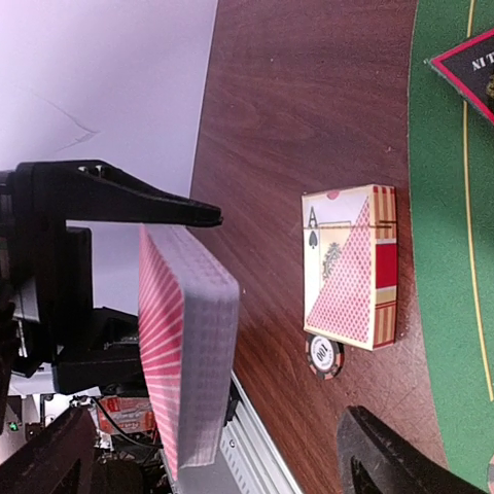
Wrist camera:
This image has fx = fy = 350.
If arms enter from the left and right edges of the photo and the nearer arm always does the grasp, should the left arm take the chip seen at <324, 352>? No.
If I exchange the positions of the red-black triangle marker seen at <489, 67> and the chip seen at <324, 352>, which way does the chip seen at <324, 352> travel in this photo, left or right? Right.
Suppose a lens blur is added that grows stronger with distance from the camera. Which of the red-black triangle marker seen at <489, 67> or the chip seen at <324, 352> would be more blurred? The chip.
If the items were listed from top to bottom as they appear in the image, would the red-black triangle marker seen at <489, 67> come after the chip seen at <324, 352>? No.
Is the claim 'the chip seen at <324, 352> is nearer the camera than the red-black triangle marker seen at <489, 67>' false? Yes.
